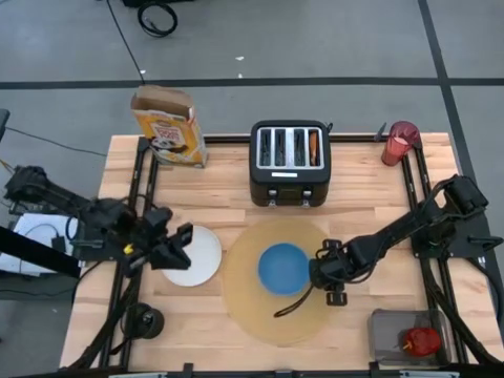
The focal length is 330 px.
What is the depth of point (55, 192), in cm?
76.6
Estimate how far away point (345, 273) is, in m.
0.790
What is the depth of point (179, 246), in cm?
71.9
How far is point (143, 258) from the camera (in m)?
0.682
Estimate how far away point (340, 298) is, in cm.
88.9
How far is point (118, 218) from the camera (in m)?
0.687
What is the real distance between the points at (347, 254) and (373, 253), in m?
0.098
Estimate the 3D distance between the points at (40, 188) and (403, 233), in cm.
81.5
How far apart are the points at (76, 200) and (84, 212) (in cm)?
3.8
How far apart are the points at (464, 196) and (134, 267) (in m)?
0.685
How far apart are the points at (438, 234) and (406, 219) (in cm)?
25.2
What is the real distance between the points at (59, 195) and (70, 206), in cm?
3.7
